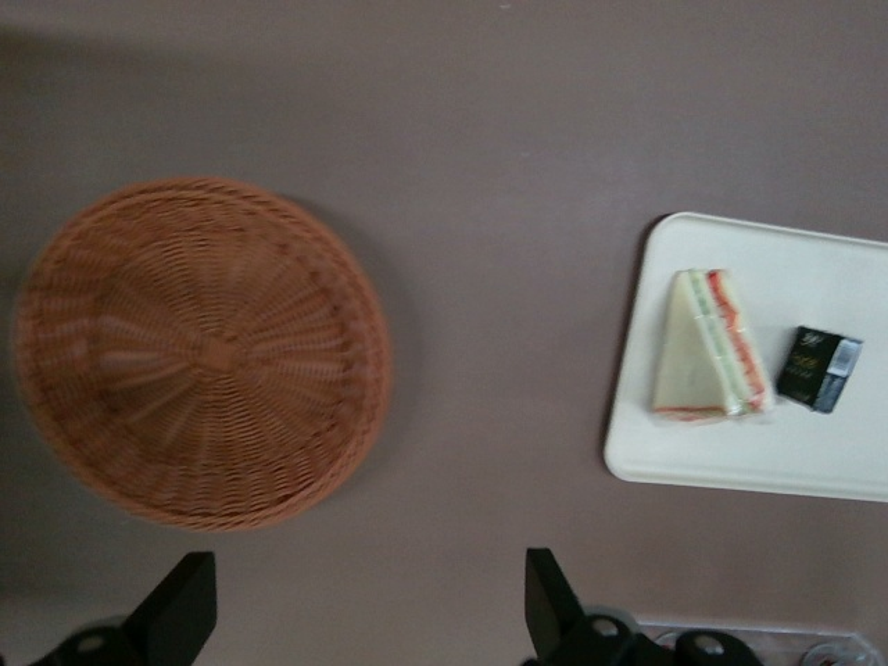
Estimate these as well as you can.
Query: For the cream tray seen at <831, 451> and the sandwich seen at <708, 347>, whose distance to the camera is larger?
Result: cream tray
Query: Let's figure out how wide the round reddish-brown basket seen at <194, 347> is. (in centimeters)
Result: 28.6
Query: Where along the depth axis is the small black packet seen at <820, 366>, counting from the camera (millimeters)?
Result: 497
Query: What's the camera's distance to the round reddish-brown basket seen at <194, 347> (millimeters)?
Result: 461
